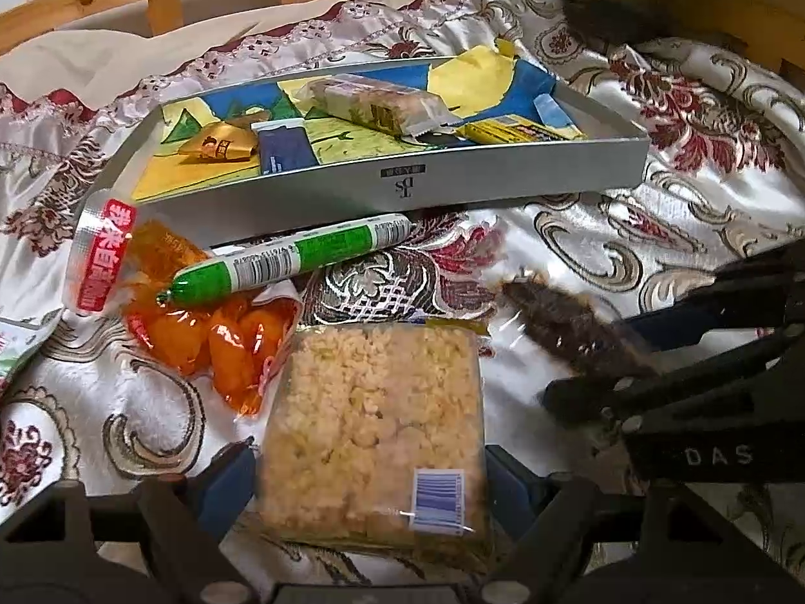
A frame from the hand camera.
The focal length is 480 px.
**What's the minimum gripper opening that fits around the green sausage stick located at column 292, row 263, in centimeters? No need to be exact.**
2

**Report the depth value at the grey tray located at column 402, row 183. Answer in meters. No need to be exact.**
0.24

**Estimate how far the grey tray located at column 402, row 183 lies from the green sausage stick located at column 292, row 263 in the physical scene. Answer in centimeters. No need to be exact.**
8

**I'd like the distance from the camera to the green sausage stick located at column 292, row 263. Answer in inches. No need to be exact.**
8

